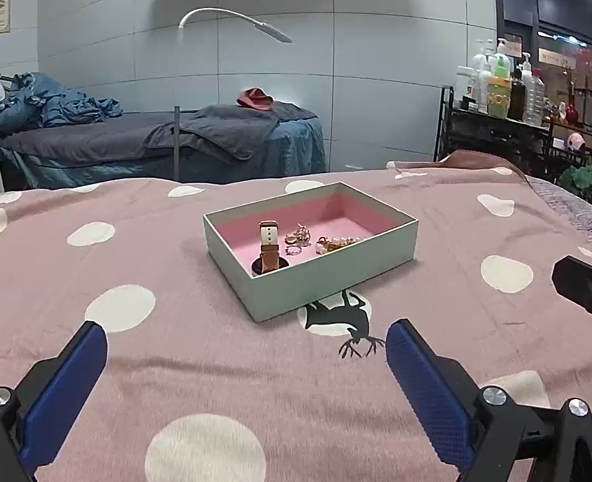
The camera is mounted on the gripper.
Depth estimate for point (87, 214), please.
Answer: 47.3 cm.
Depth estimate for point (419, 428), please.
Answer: 19.2 cm.
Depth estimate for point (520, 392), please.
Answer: 19.4 cm.
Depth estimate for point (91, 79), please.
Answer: 186.1 cm.
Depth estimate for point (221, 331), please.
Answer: 28.3 cm.
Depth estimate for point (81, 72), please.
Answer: 186.2 cm.
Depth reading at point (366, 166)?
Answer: 157.2 cm.
